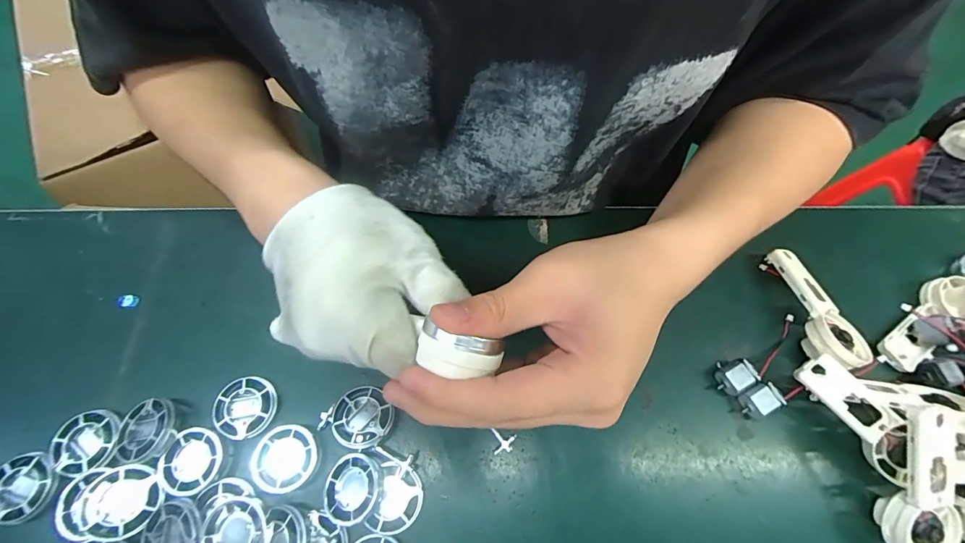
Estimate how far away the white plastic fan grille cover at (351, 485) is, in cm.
24.9
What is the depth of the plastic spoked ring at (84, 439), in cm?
26.6
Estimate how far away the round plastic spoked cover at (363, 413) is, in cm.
26.8
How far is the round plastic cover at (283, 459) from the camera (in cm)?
26.1
